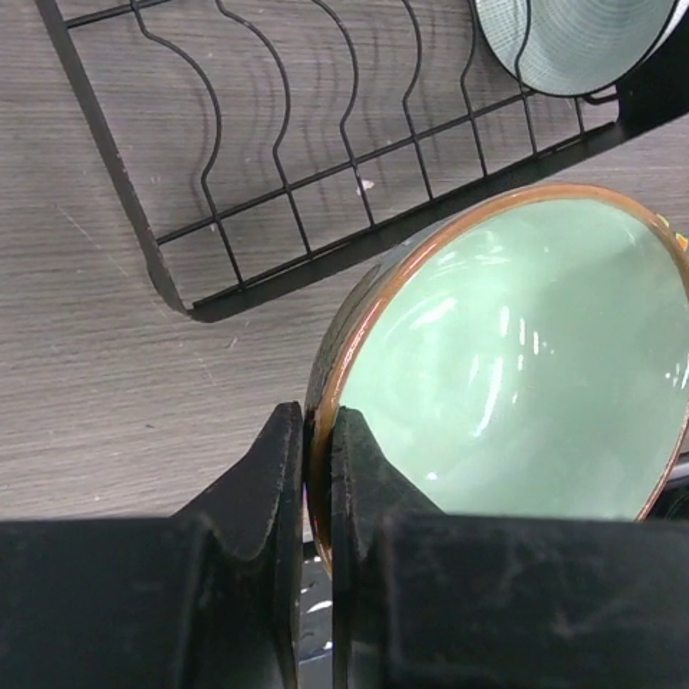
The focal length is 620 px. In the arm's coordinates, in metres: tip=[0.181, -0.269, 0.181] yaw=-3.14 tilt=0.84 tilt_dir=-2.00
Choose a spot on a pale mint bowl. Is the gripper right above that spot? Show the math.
Pale mint bowl: at (508, 355)
Spot straight below the gripper: (173, 345)
Offset right in the picture ≈ 0.062 m
Offset up in the picture ≈ 0.012 m
Picture right, in the arm's axes = (cos(yaw), sin(yaw)) = (cos(-3.14), sin(-3.14)) = (-1.000, -0.002)
Picture up, in the arm's axes = (-sin(yaw), cos(yaw)) = (0.002, -1.000)
Move = offset right × picture right + offset up × picture up = 0.062 × (-1.000, -0.002) + 0.012 × (0.002, -1.000) = (-0.062, -0.012) m
Goal = tip + move = (0.181, -0.269) + (-0.062, -0.012) = (0.119, -0.281) m
Length of the move = √((-0.062)² + (-0.012)²) = 0.063 m
Lined up (within 0.02 m)? 0.063 ≥ 0.02, so no
